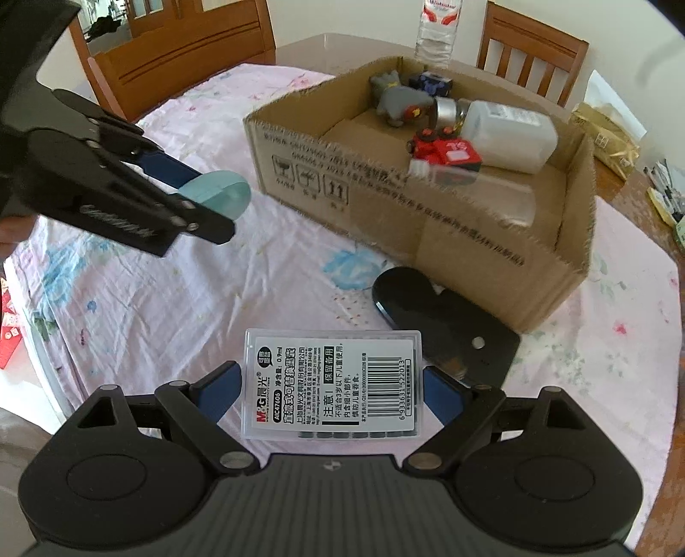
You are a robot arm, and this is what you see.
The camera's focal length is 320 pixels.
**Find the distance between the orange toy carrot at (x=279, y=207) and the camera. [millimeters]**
I'd need a view that shows the orange toy carrot, and this one doesn't.

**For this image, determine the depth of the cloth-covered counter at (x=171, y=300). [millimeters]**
It's 216 millimeters away.

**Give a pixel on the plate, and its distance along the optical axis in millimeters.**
This image doesn't seem to have a plate in it.

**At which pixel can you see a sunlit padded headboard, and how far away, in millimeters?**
I can't see the sunlit padded headboard here.

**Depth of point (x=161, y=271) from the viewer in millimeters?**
Roughly 229 millimeters.

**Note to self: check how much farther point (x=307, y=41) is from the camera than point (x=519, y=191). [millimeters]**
By about 361 millimeters.

